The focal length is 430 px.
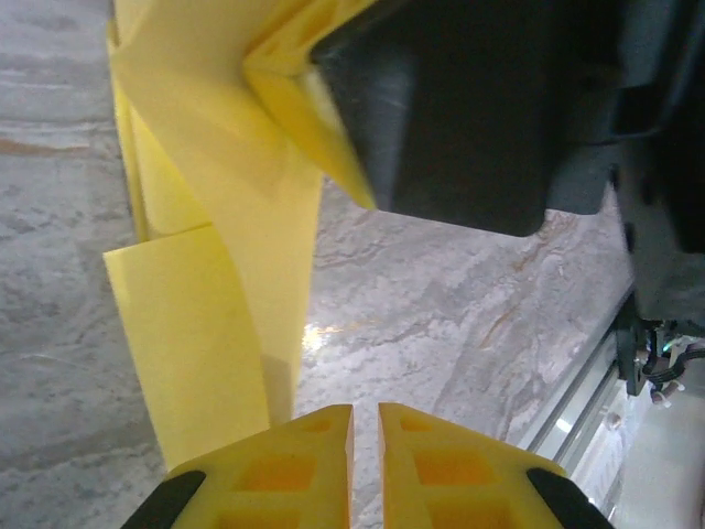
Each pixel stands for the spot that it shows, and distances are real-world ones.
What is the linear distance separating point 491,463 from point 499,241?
0.130 meters

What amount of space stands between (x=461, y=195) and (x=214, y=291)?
0.056m

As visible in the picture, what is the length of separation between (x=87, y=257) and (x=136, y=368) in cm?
2.5

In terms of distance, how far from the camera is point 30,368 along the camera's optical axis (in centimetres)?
7.7

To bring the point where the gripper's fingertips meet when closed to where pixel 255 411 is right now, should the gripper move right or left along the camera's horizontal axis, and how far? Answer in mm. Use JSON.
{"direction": "left", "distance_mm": 26}

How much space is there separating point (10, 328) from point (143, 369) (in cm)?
2.4

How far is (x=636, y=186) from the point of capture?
78 mm

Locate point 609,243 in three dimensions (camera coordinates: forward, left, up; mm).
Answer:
(274, -161, 14)

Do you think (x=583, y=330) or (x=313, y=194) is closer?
(x=313, y=194)

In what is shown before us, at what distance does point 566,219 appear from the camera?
227 mm

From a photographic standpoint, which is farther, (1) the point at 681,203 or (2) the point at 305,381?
(2) the point at 305,381

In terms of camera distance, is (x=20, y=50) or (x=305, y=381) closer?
(x=20, y=50)

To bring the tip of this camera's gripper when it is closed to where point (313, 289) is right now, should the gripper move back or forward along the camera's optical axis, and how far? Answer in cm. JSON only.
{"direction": "forward", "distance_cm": 2.6}

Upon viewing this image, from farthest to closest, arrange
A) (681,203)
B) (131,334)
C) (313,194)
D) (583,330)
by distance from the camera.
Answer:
(583,330), (313,194), (131,334), (681,203)

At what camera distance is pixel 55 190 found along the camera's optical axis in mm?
78

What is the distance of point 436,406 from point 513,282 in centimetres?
6.8

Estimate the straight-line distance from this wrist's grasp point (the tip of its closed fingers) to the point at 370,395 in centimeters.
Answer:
4.5

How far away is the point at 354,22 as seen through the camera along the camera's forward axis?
0.061 metres

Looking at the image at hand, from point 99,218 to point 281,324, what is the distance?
0.152ft

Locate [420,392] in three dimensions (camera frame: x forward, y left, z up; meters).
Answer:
(0.155, -0.022, -0.046)

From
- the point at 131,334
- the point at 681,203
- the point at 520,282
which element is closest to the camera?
the point at 681,203

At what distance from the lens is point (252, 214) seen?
0.099 m

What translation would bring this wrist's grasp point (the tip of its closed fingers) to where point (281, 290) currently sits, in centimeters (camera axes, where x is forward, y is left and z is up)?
(1.4, 2.0, 2.9)

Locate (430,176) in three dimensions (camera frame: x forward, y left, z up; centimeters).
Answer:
(8.1, -1.3, 1.6)

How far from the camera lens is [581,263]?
0.803 ft

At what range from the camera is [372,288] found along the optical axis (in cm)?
13.4

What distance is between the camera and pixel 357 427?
13.5 centimetres
